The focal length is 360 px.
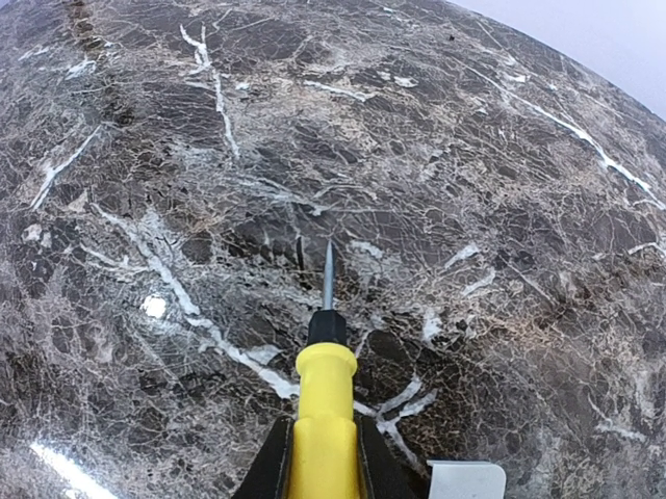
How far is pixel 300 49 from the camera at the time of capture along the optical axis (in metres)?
0.23

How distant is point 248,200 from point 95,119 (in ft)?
0.45

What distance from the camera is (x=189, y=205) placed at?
0.17m

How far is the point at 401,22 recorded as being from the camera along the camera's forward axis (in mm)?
259

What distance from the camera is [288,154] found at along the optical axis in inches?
7.46

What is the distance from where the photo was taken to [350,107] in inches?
8.16

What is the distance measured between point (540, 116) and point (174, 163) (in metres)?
0.26

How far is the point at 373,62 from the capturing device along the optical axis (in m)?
0.23

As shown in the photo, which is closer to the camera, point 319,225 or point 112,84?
point 319,225

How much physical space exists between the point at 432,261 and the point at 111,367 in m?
0.16

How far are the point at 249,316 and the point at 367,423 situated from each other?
8.1 centimetres

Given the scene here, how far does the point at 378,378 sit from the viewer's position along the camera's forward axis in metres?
0.14

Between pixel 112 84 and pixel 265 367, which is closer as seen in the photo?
pixel 265 367

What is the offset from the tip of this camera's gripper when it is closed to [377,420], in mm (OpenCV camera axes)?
(22, 19, 43)

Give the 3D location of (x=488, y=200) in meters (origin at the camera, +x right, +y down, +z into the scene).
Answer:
(0.093, -0.028, 0.185)

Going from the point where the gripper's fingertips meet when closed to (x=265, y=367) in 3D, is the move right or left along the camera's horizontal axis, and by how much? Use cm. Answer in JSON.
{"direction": "left", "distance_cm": 2.5}

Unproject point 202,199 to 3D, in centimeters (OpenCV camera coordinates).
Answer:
(-6.2, -2.6, 17.5)

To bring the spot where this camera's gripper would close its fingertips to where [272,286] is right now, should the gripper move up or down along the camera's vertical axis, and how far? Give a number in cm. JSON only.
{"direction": "up", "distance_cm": 3.6}

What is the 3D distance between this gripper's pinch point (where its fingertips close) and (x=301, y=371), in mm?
19

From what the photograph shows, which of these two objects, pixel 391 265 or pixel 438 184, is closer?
pixel 391 265

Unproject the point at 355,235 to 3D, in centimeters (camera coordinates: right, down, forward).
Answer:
(1.5, -0.7, 17.1)

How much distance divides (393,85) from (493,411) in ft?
0.67

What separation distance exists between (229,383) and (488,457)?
0.392 feet

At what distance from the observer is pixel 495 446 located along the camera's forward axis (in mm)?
131

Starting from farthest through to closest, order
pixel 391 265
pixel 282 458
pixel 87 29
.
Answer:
1. pixel 87 29
2. pixel 391 265
3. pixel 282 458

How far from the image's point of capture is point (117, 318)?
0.15m

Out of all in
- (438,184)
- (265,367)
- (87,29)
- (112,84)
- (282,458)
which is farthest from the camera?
(87,29)
